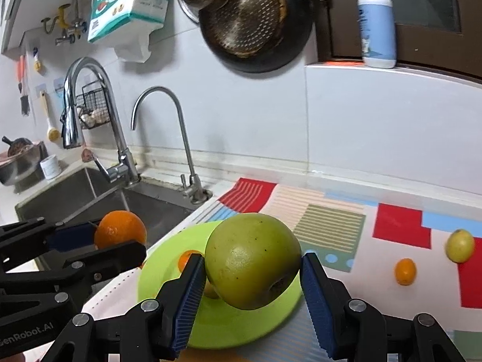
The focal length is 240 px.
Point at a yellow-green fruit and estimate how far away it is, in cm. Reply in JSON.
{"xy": [252, 253], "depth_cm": 10.1}
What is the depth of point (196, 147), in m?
0.601
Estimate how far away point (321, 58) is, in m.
0.408
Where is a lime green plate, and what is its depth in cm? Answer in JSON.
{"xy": [221, 325], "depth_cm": 23.9}
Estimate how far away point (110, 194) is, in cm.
62.7
